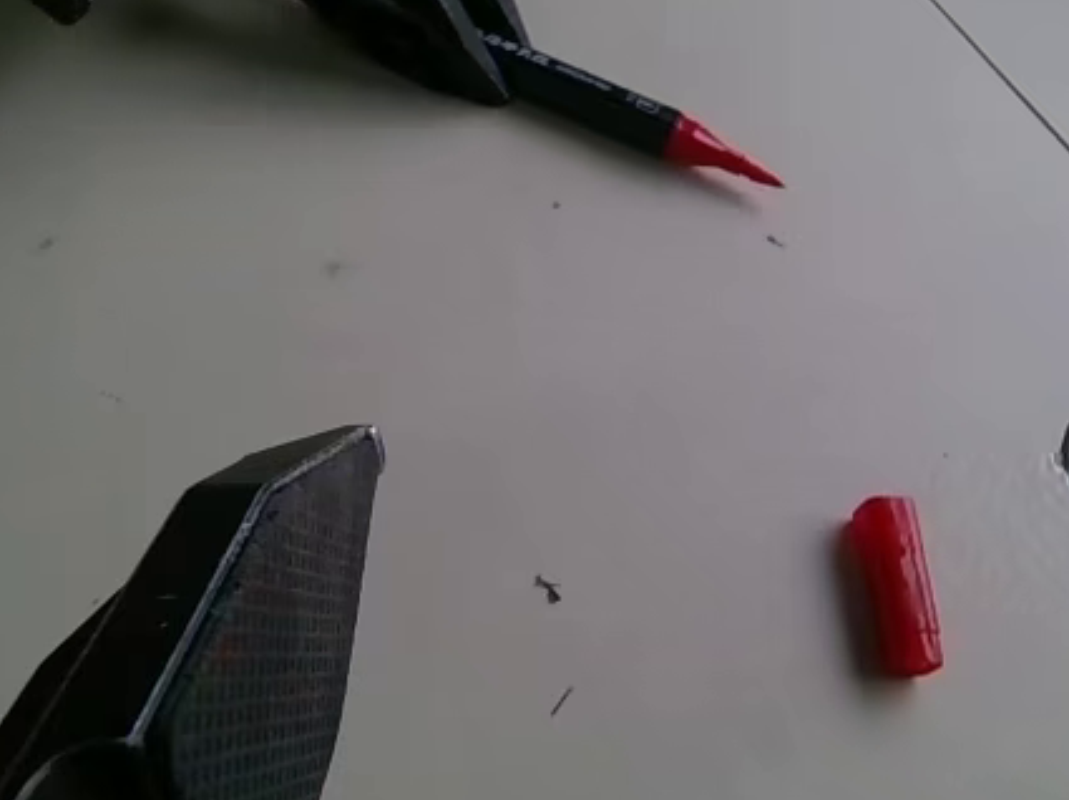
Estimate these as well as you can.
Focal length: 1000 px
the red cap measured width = 1.2 cm
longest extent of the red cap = 3.4 cm
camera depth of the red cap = 17.6 cm
